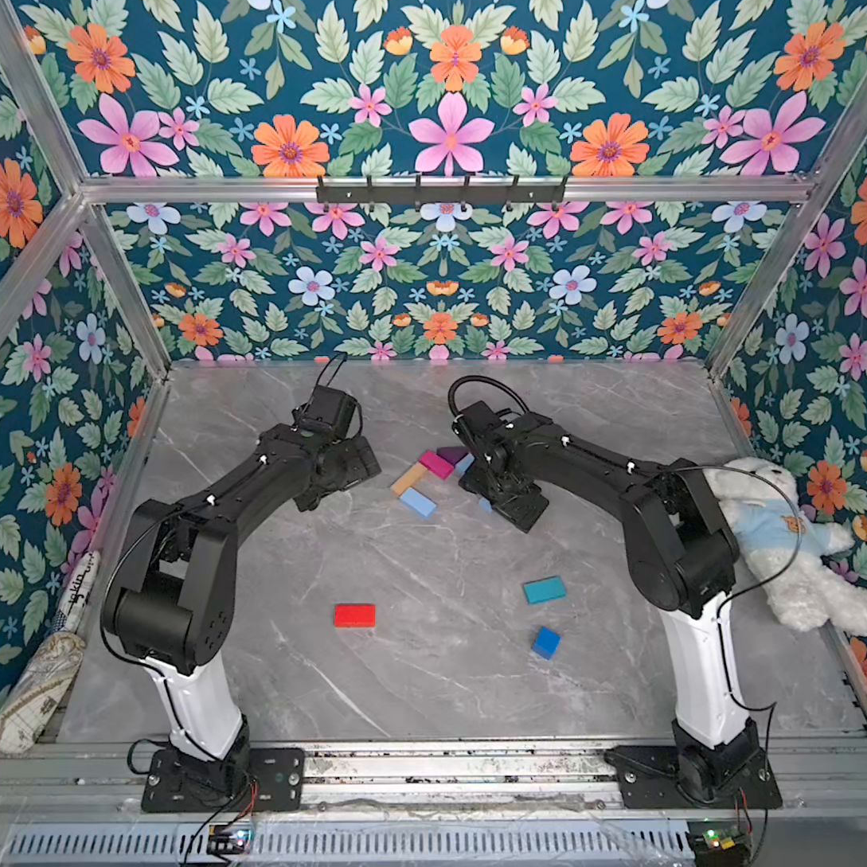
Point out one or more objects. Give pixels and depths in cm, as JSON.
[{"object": "natural wood block", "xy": [418, 472], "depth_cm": 104.6}, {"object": "rolled patterned cloth", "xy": [49, 673], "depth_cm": 81.2}, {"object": "red rectangular block", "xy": [344, 615], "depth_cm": 90.3}, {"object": "teal rectangular block", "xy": [547, 589], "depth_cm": 91.9}, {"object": "aluminium front rail", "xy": [11, 775], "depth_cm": 77.3}, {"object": "black hook rail", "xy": [368, 193], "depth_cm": 93.1}]
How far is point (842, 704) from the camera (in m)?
0.816
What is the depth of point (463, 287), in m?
1.120
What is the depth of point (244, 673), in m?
0.842
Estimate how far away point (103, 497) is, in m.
1.071
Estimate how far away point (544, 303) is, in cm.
115.5
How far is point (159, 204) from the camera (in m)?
0.986
